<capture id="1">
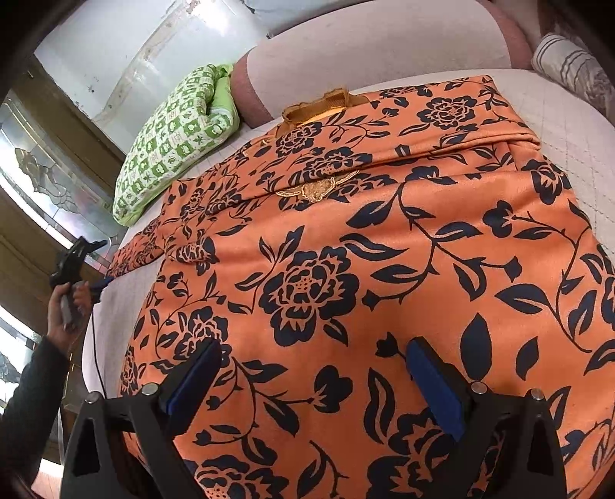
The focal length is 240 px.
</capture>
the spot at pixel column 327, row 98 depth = 30.8 centimeters.
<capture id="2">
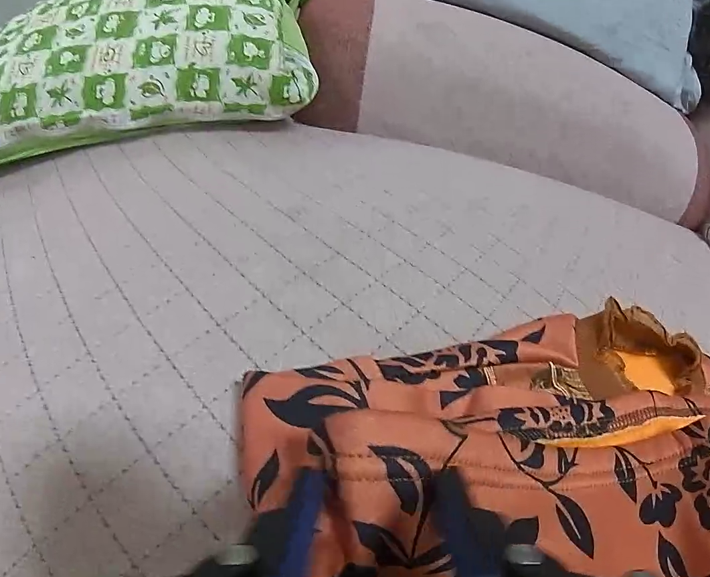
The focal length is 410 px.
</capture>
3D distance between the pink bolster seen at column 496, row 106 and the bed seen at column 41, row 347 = 58.2 centimeters.
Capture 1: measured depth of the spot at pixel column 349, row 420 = 9.9 centimeters.
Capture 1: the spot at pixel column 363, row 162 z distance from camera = 20.3 centimeters.
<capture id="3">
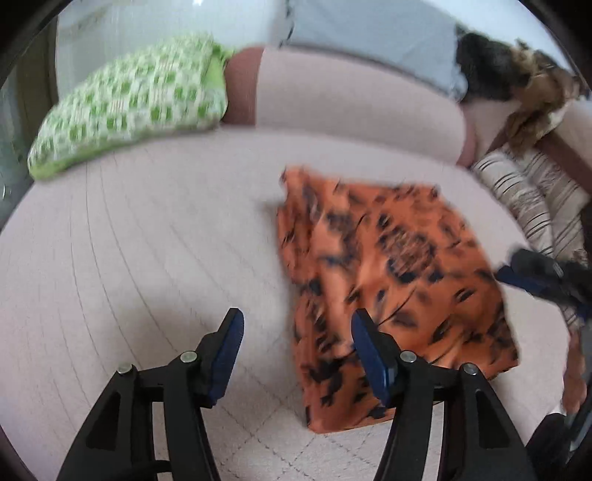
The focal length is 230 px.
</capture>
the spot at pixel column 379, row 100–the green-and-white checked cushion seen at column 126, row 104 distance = 57.7 centimeters.
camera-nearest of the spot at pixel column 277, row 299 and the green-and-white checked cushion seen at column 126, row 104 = The spot at pixel column 277, row 299.
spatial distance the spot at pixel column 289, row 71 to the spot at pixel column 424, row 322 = 56.2 centimeters.
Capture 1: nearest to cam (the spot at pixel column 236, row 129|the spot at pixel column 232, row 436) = The spot at pixel column 232, row 436.
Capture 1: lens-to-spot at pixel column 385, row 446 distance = 8.1 centimeters.
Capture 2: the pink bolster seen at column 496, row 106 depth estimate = 52.2 centimeters.
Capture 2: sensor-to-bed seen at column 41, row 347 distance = 18.1 centimeters.
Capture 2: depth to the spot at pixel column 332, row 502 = 10.8 centimeters.
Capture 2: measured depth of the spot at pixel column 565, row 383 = 18.3 centimeters.
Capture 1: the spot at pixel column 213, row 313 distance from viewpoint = 18.9 centimeters.
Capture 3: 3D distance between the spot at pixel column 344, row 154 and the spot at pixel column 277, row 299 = 34.7 centimeters.
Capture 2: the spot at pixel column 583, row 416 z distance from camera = 15.4 centimeters.
